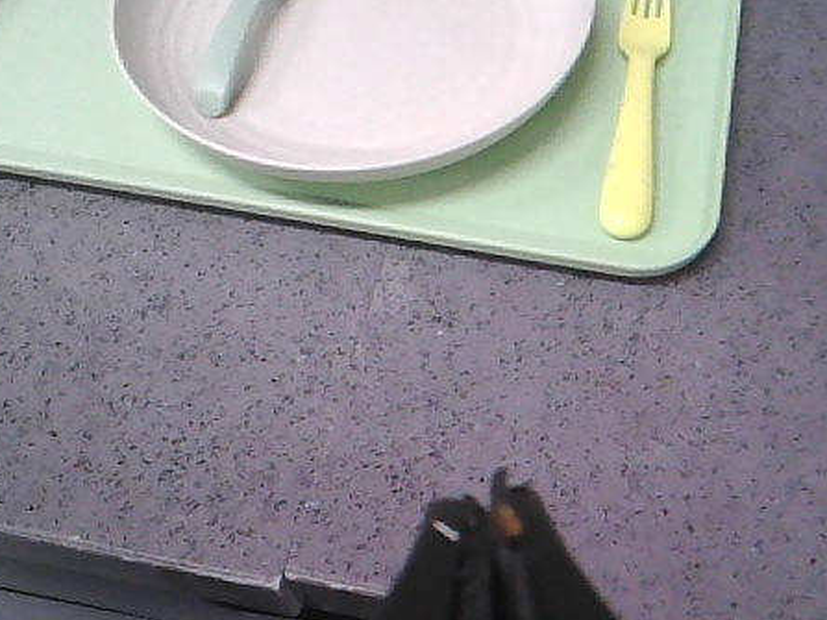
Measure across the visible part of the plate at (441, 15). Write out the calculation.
Real size ≈ 21.3 cm
Edge pixels: (113, 37), (585, 37)
Size in pixels = 585 - 113 = 472 px
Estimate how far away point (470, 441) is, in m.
0.34
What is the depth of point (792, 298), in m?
0.37
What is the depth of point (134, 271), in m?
0.38
